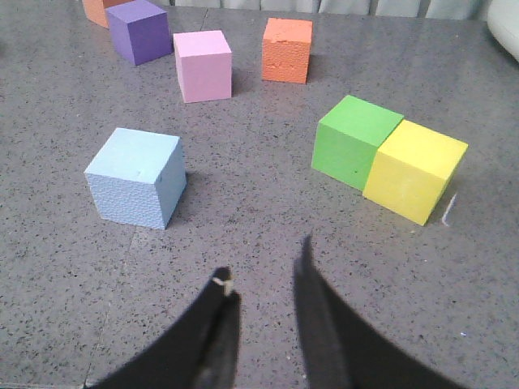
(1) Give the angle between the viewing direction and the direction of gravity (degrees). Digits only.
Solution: 44
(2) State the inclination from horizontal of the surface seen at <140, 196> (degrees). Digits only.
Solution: 90
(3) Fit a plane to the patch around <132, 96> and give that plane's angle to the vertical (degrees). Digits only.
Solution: 90
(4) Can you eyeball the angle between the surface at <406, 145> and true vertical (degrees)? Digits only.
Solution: 90
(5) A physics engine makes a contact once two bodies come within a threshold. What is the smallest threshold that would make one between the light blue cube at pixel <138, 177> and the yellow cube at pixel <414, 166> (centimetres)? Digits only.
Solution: 17.1
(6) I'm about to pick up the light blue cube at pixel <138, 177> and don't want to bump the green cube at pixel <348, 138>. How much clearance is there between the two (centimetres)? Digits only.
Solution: 12.8
